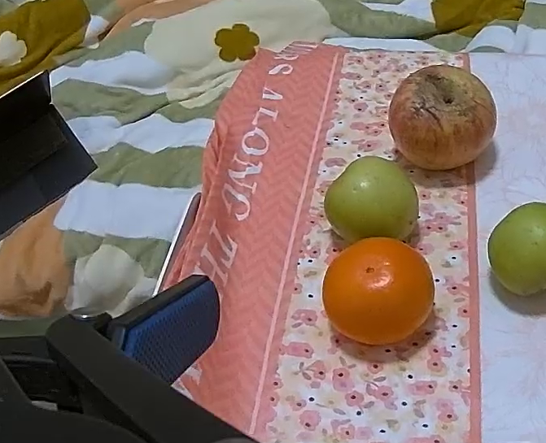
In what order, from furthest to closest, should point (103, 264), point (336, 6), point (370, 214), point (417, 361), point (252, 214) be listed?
point (336, 6), point (103, 264), point (252, 214), point (370, 214), point (417, 361)

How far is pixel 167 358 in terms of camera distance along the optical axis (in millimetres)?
129

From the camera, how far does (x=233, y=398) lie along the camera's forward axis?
1.045ft

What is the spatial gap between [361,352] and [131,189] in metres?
0.48

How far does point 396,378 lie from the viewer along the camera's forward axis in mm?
311

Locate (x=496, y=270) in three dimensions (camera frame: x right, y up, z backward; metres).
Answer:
(0.120, -0.028, -0.315)

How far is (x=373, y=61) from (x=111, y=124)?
0.46 metres

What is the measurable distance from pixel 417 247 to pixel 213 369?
0.14 meters

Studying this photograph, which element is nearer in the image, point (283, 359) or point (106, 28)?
point (283, 359)

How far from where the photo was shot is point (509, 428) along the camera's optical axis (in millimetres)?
276

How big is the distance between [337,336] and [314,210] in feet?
0.32

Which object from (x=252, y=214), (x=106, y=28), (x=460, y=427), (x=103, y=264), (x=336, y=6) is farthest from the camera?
(x=106, y=28)

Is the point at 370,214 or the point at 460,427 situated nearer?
the point at 460,427

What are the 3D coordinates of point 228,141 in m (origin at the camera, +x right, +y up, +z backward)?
(-0.033, 0.057, -0.441)

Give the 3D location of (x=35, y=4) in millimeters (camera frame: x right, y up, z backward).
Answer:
(-442, 363, -982)

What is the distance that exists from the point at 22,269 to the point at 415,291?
0.56 metres

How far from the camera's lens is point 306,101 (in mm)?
477

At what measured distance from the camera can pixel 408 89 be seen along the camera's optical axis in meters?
0.38

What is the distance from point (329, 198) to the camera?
355mm

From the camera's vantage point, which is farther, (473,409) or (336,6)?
(336,6)

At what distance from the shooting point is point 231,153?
436mm

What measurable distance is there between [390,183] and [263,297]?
0.332 ft

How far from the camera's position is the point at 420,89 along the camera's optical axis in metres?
0.37
